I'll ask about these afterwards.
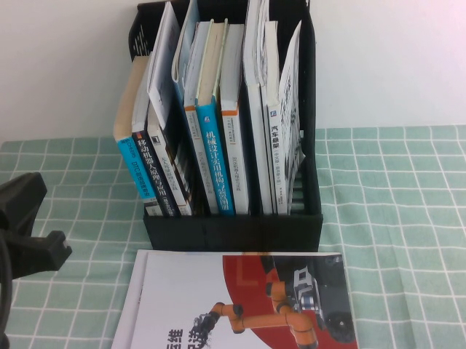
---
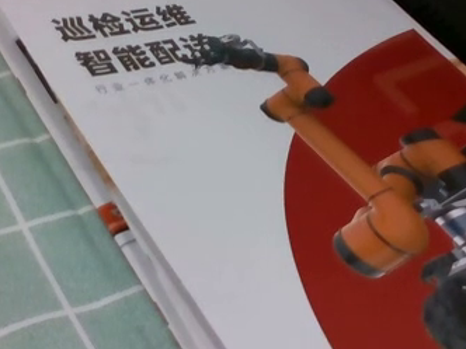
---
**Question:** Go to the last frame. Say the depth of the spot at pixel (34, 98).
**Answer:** about 417 millimetres

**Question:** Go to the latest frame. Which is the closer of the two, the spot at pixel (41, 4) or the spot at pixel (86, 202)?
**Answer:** the spot at pixel (86, 202)

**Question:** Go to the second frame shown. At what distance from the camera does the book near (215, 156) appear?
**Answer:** about 401 millimetres

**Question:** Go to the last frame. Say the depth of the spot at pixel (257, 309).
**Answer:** about 343 millimetres

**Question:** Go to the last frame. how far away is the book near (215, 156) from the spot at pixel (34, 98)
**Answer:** about 96 millimetres

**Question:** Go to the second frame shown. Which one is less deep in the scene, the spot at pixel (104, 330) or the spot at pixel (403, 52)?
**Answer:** the spot at pixel (104, 330)

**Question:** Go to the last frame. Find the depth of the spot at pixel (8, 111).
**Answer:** about 413 millimetres

